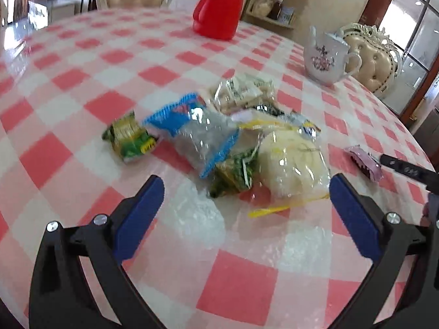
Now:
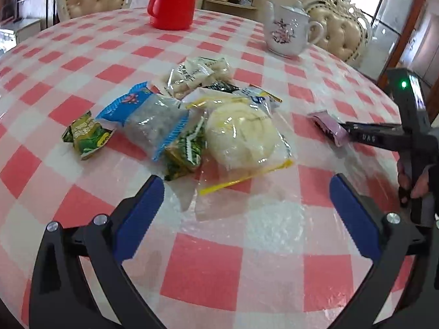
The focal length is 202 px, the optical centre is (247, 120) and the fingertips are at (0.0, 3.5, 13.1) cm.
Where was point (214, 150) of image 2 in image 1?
[268, 176]
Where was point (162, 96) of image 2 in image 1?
[210, 110]
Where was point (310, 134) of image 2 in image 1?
[344, 167]
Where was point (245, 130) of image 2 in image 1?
[297, 160]
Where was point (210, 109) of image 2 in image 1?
[264, 133]
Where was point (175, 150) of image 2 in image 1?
[229, 171]
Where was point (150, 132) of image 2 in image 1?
[201, 147]
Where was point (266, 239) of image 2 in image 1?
[299, 262]
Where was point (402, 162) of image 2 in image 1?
[428, 206]
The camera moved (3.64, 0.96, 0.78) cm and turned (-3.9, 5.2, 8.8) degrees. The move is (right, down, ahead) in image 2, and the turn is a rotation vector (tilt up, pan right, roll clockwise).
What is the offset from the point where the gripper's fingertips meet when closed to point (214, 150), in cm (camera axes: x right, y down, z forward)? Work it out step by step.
In image 1: (268, 176)
Lens distortion: small
With the camera's turn undone = (268, 176) rotated by (3.9, -5.2, -8.8) degrees = (257, 159)
Shift in x = 257 − 214 = 43 px
Pixels from centre = 257 − 247 = 10 px
Depth = (focal length × move right − pixels from centre × move ahead) ÷ shift = (202 × 3.64 − 10 × 0.78) ÷ 43 = (735.28 − 7.8) ÷ 43 = 727.48 ÷ 43 = 16.9 cm
Right of the camera = (x − centre x) × depth ÷ focal length = (214 − 247) × 16.9 ÷ 202 = -2.8 cm
Down from the camera = (y − centre y) × depth ÷ focal length = (150 − 120) × 16.9 ÷ 202 = 2.5 cm
From the fingertips = (right, down, depth) − fingertips = (-2.8, 2.5, 16.9) − (0.0, 3.5, 13.1) = (-2.8, -1.0, 3.8) cm
Between the fingers? no
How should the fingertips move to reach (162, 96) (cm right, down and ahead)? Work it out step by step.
In image 1: (210, 110)
Lens distortion: too large to triangulate
Estimated depth ≈ 21.7 cm
Right of the camera ≈ -9.7 cm
Down from the camera ≈ -2.7 cm
From the fingertips = (right, down, depth) − fingertips = (-9.7, -2.7, 21.7) − (0.0, 3.5, 13.1) = (-9.7, -6.2, 8.6) cm
Between the fingers? no
